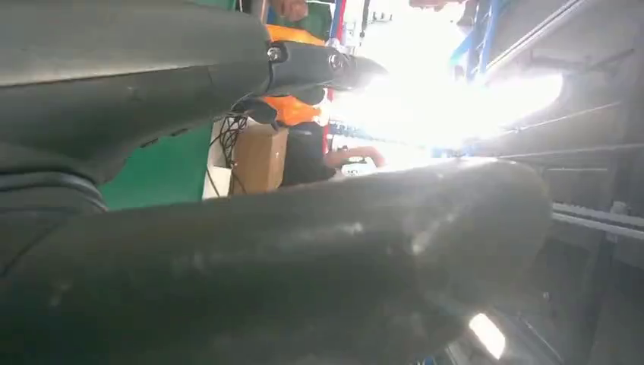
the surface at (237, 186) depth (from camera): 102.7 centimeters
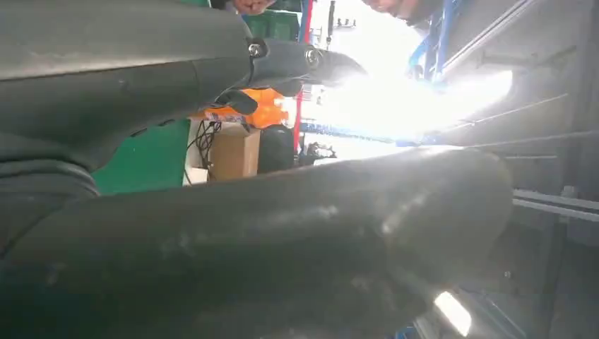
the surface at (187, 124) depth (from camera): 84.1 centimeters
